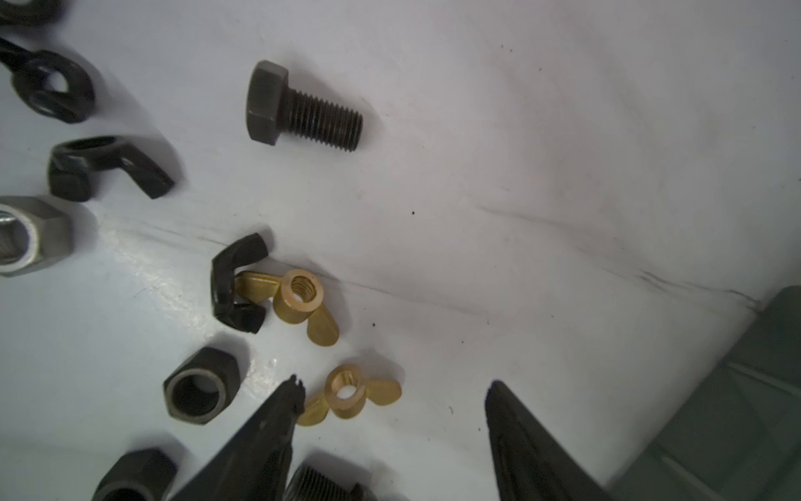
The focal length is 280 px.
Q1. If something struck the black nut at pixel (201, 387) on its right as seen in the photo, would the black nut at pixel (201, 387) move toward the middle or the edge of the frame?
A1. The edge

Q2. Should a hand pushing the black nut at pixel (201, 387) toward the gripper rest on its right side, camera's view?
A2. No

